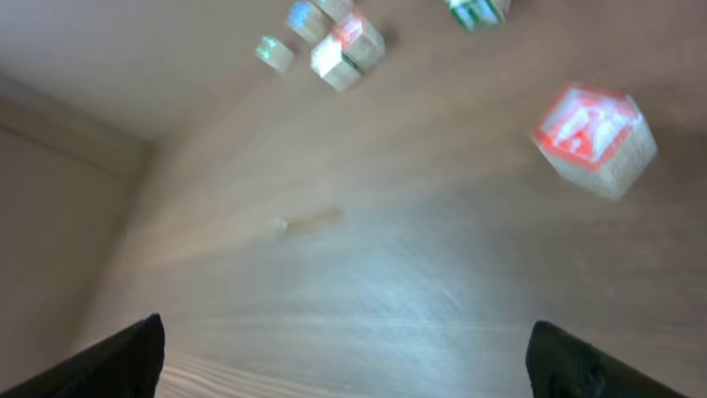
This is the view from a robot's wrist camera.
Let me know the depth of the surface at column 19, row 101. Report lengths in cm. -> About 79.2 centimetres
Not the pixel distance, the real one: how far is the surface at column 130, row 357 from the surface at column 19, row 101? Report lengths in cm. -> About 100.9 centimetres
Which is farther away in this picture, the surface at column 314, row 301 or the surface at column 127, row 222? -> The surface at column 127, row 222
The surface at column 176, row 308 is how far from the camera? Report lengths in cm. -> About 45.9 centimetres
Measure how far the surface at column 159, row 293 and the surface at column 176, row 308 are from each other. Report lengths in cm. -> About 7.6 centimetres
What distance is the surface at column 130, row 357 from the camera at? Report lengths in cm. -> About 7.9 centimetres
Compute the depth of the surface at column 159, row 293 in camera coordinates. Report lengths in cm. -> About 51.6 centimetres
